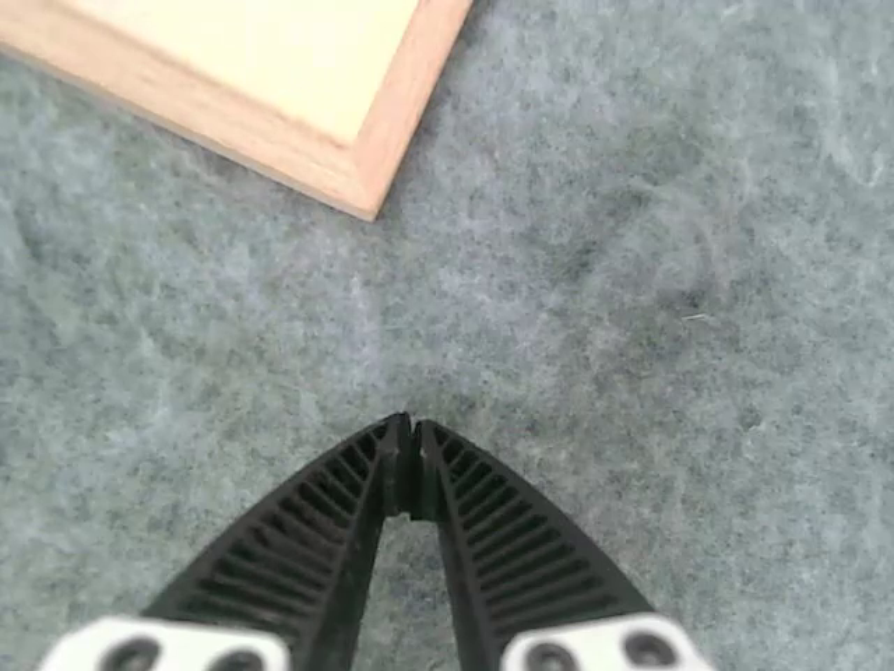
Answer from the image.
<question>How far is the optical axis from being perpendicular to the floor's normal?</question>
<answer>79°</answer>
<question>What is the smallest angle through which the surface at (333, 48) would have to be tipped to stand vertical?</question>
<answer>89°</answer>
